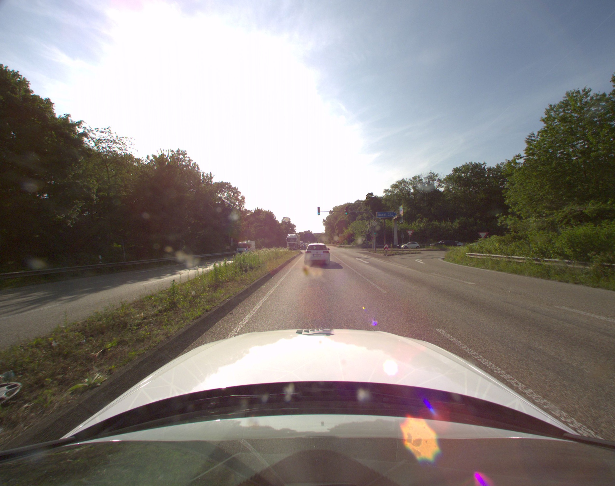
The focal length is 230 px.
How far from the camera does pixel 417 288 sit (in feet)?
24.6

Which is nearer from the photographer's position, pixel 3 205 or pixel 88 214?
pixel 3 205

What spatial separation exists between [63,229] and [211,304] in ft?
80.1

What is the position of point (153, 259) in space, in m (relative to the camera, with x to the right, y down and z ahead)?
(-18.15, 2.07, 26.43)

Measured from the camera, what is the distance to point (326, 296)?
6.47 meters

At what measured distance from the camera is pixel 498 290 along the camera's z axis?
7236mm

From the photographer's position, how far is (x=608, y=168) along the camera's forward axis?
12462mm

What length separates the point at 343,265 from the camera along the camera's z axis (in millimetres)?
15073

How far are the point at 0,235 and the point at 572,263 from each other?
32.0 metres

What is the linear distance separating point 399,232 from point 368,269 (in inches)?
1904

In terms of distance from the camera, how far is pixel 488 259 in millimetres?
13409

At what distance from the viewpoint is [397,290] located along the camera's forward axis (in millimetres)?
7302

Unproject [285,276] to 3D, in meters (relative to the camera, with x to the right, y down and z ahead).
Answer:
(-1.19, 1.56, 10.52)

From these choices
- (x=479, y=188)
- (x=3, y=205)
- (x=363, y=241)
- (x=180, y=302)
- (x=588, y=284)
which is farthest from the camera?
(x=479, y=188)

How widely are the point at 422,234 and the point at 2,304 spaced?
215 feet

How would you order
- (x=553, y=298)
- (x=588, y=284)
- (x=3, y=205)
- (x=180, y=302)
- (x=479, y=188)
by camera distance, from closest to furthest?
(x=180, y=302) < (x=553, y=298) < (x=588, y=284) < (x=3, y=205) < (x=479, y=188)

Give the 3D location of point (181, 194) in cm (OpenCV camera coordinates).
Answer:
(-1463, -525, 2583)

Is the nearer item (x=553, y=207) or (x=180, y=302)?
(x=180, y=302)

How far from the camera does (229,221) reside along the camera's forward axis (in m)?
45.6

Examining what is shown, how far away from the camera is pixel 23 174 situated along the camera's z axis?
13178 millimetres

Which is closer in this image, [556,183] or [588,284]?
[588,284]

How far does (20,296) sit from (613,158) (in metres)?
27.8

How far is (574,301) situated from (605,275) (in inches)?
165
